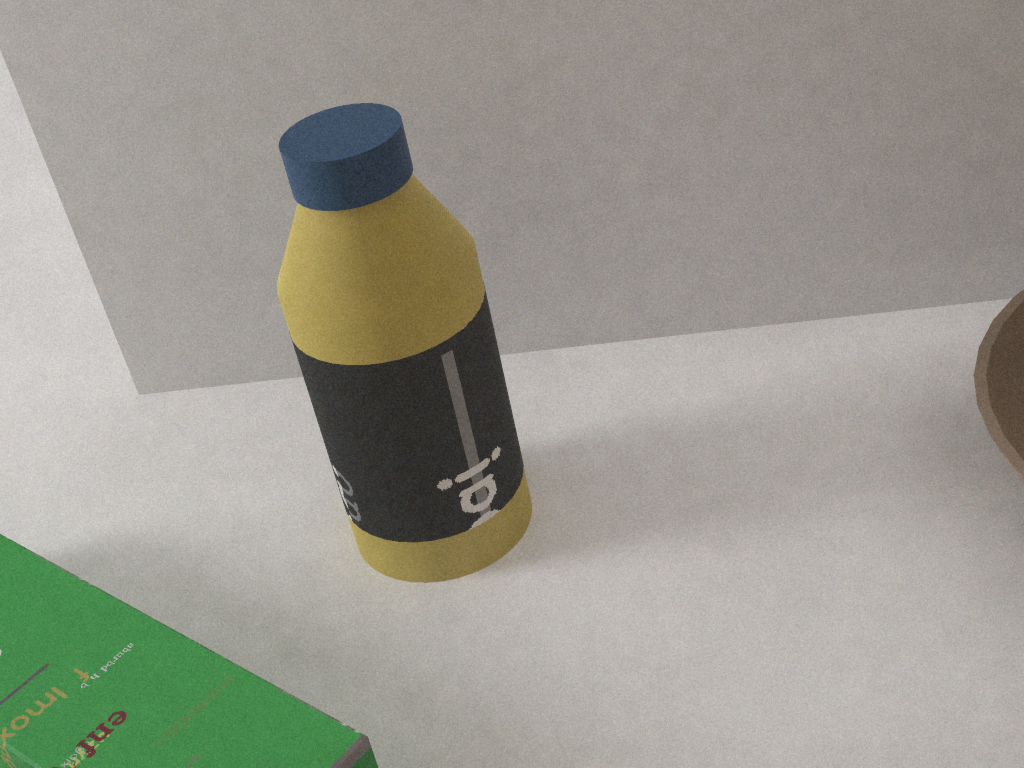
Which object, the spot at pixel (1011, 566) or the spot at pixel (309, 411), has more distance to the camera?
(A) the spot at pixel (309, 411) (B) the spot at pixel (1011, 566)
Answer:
(A) the spot at pixel (309, 411)
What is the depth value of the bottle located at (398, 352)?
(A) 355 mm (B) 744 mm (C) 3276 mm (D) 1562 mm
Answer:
(A) 355 mm
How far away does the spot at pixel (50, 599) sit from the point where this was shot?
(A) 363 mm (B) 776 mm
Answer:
(A) 363 mm
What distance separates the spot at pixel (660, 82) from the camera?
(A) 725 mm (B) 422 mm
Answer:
(B) 422 mm
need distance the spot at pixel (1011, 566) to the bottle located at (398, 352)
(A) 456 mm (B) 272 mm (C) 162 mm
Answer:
(C) 162 mm
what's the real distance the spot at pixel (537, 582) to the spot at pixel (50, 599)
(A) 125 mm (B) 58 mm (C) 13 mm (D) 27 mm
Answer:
(A) 125 mm
